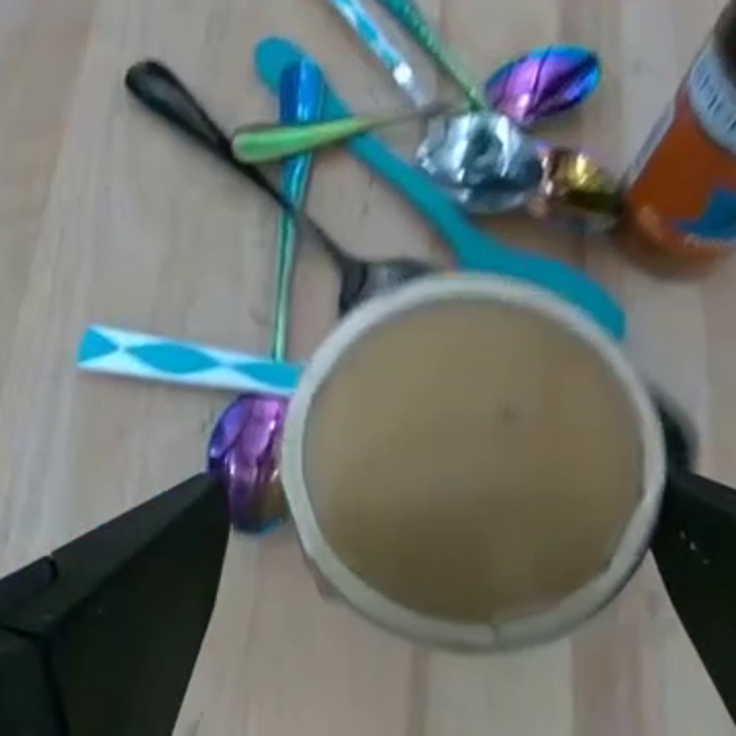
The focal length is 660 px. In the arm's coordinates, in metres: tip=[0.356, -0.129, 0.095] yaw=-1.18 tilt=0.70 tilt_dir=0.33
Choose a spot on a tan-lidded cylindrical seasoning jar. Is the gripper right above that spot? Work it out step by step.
Tan-lidded cylindrical seasoning jar: pixel (471, 454)
Going straight down, the gripper lands at: (430, 489)
Error right in the picture ≈ 0.005 m
Error up in the picture ≈ 0.004 m
Picture right, in the arm's axes = (cos(yaw), sin(yaw)) = (cos(-1.18), sin(-1.18)) = (0.381, -0.925)
Picture up, in the arm's axes = (-sin(yaw), cos(yaw)) = (0.925, 0.381)
Move = error right × picture right + error up × picture up = 0.005 × (0.381, -0.925) + 0.004 × (0.925, 0.381) = (0.006, -0.003) m
Target = tip + move = (0.356, -0.129) + (0.006, -0.003) = (0.362, -0.132) m
Length of the move = √(0.006² + (-0.003)²) = 0.007 m
Lined up (within 0.02 m)? 0.007 < 0.02, so yes
